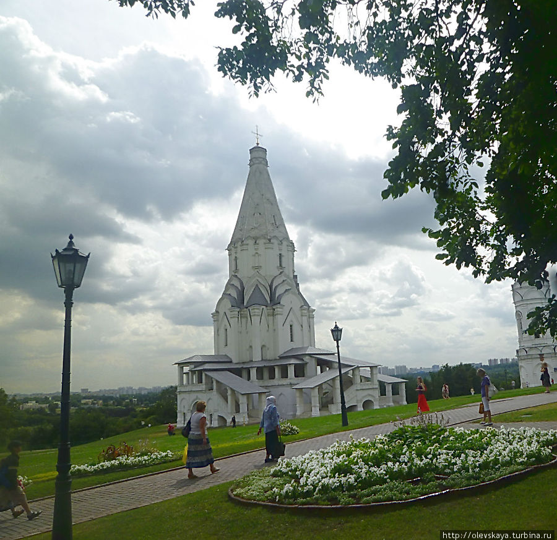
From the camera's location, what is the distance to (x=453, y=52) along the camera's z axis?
6867 millimetres

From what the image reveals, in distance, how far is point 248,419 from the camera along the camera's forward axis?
131 ft

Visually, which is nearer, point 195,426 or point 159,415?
point 195,426

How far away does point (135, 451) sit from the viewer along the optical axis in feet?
48.0

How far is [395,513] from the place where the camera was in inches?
252

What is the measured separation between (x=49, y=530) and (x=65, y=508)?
1303 mm

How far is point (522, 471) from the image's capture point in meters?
7.38

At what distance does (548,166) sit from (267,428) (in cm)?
790

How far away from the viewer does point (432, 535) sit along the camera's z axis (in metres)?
5.50

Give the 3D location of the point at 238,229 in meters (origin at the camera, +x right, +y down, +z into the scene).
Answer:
(-4.13, -4.22, 51.41)

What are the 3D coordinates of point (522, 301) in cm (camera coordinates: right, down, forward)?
(2003, 260, 4091)

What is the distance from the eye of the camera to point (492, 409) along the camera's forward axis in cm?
1877

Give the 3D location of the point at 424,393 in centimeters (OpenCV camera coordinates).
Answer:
(555, 471, 1894)

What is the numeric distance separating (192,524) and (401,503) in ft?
9.54

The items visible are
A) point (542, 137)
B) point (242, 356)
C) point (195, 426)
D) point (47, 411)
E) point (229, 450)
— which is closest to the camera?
point (542, 137)

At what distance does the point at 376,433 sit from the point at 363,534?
9.65 meters

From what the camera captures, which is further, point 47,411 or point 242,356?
point 242,356

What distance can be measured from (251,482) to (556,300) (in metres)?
6.01

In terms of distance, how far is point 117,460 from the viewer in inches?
530

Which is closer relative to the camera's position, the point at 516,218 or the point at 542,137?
the point at 542,137

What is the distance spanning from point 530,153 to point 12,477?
840cm

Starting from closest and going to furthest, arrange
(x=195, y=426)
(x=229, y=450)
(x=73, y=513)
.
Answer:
(x=73, y=513) → (x=195, y=426) → (x=229, y=450)

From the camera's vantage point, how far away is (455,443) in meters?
9.12
